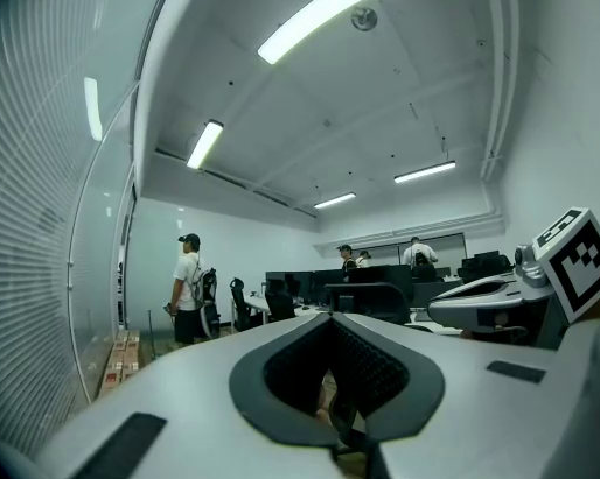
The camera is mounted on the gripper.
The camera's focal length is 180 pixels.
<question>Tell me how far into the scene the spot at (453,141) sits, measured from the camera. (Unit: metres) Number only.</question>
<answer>2.39</answer>
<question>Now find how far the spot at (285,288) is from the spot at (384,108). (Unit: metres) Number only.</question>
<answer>2.83</answer>
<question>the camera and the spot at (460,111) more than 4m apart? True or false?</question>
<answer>false</answer>
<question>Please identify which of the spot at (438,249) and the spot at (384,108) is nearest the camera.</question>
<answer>spot at (384,108)</answer>
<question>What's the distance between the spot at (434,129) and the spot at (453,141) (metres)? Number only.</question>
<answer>0.65</answer>
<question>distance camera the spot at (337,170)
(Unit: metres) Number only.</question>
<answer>3.94</answer>
